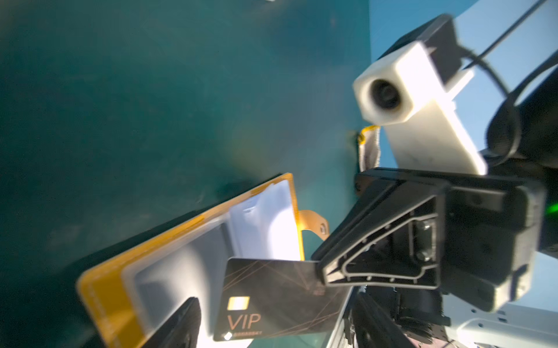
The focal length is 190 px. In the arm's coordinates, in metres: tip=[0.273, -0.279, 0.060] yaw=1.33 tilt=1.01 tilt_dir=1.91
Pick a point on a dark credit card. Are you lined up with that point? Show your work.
Dark credit card: at (277, 301)
Spot straight below the gripper: (238, 291)
Error right in the picture ~ 0.020 m
Error up in the picture ~ -0.009 m
Picture right, in the arm's axes = (cos(yaw), sin(yaw)) = (cos(1.33), sin(1.33)) = (0.238, 0.971)
Picture up, in the arm's axes = (-sin(yaw), cos(yaw)) = (-0.971, 0.238)
Move = error right * picture right + error up * picture up = 0.020 * (0.238, 0.971) + (-0.009) * (-0.971, 0.238) = (0.013, 0.017) m
New position = tip + move = (0.273, -0.279) + (0.013, 0.017) = (0.286, -0.262) m
Length of the move = sqrt(0.013**2 + 0.017**2) = 0.021 m
Lined up (within 0.02 m)? 0.021 >= 0.02, so no
